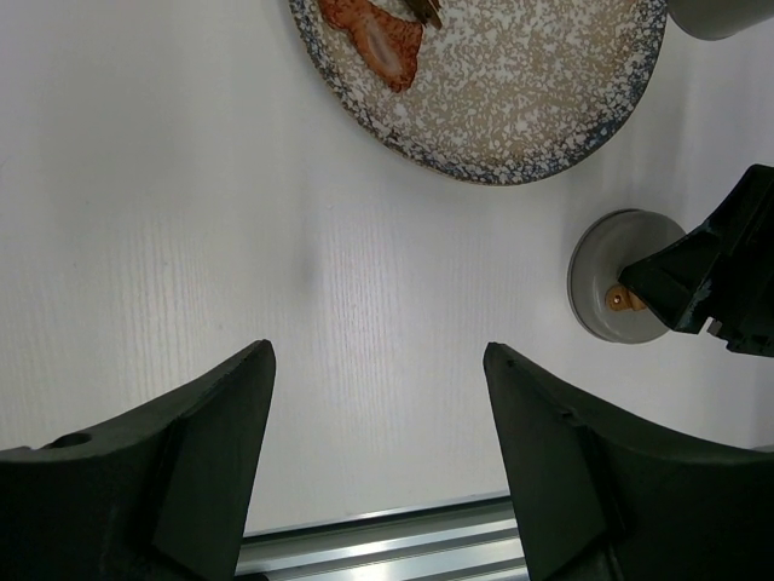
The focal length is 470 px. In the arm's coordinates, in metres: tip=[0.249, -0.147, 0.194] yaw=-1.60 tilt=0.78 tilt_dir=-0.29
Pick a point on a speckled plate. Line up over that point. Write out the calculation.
Speckled plate: pixel (525, 84)
Where the gripper would land: (318, 290)
Gap right in the picture ≈ 0.146 m
Gap up in the picture ≈ 0.147 m
Picture right, in the arm's axes = (cos(yaw), sin(yaw)) = (cos(-1.60), sin(-1.60)) = (-0.029, -1.000)
Picture up, in the arm's axes = (-sin(yaw), cos(yaw)) = (1.000, -0.029)
Move = gap right × picture right + gap up × picture up = 0.146 × (-0.029, -1.000) + 0.147 × (1.000, -0.029) = (0.143, -0.150) m
Target = tip + move = (0.249, -0.147) + (0.143, -0.150) = (0.392, -0.297) m
Length of the move = √(0.143² + (-0.150)²) = 0.207 m
Lined up already (within 0.02 m)? 0.207 ≥ 0.02, so no
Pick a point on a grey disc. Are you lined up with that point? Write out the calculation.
Grey disc: pixel (630, 235)
Where the gripper would land: (318, 290)
Gap right in the picture ≈ 0.236 m
Gap up in the picture ≈ 0.041 m
Picture right, in the arm's axes = (cos(yaw), sin(yaw)) = (cos(-1.60), sin(-1.60)) = (-0.029, -1.000)
Picture up, in the arm's axes = (-sin(yaw), cos(yaw)) = (1.000, -0.029)
Move = gap right × picture right + gap up × picture up = 0.236 × (-0.029, -1.000) + 0.041 × (1.000, -0.029) = (0.034, -0.237) m
Target = tip + move = (0.249, -0.147) + (0.034, -0.237) = (0.283, -0.384) m
Length of the move = √(0.034² + (-0.237)²) = 0.239 m
Lined up (within 0.02 m)? 0.239 ≥ 0.02, so no
